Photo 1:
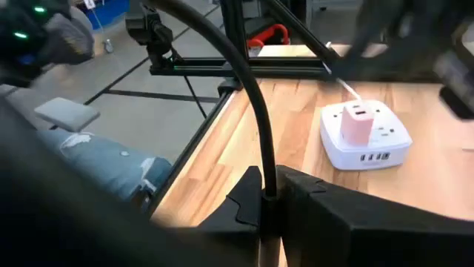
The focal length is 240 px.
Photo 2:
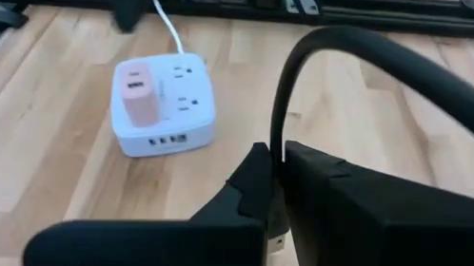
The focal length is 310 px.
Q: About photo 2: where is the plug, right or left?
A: left
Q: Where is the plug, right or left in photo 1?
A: right
